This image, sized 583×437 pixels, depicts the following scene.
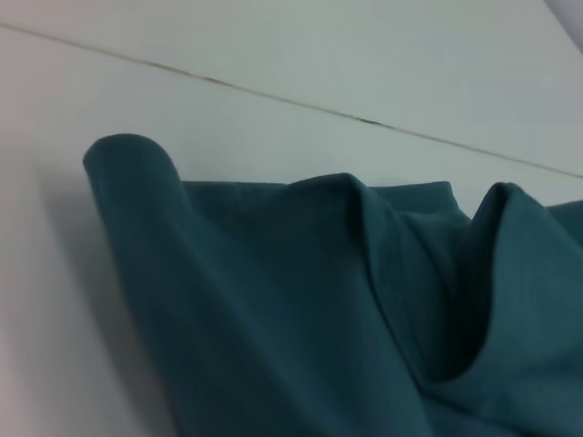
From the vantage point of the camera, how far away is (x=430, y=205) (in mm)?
380

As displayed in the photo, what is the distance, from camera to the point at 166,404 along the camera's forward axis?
8.49 inches

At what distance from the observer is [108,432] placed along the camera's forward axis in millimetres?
199

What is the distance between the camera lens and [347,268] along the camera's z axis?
0.279 metres

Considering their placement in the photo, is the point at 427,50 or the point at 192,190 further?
the point at 427,50

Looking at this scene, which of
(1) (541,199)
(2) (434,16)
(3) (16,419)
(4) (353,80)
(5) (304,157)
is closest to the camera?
(3) (16,419)

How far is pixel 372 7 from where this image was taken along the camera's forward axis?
1.694 feet

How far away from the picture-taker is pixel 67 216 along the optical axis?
23.5cm

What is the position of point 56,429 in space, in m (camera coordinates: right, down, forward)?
(-0.064, 0.058, 0.190)

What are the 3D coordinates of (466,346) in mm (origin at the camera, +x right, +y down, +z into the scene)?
(77, 56, 309)

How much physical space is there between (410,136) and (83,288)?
25.9 cm

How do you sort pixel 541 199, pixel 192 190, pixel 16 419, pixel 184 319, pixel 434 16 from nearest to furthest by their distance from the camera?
pixel 16 419 < pixel 184 319 < pixel 192 190 < pixel 541 199 < pixel 434 16

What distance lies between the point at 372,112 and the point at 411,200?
7.1 cm

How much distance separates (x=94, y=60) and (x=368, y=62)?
213mm

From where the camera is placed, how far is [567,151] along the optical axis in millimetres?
585

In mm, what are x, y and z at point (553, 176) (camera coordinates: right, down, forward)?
(197, -31, 533)

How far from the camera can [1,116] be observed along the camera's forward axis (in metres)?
0.244

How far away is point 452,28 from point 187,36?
324 mm

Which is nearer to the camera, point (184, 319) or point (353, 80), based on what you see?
point (184, 319)

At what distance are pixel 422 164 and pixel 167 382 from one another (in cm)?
24.4

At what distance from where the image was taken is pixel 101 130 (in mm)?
269

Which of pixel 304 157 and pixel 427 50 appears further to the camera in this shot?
pixel 427 50

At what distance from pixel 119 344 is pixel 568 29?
77.9 cm
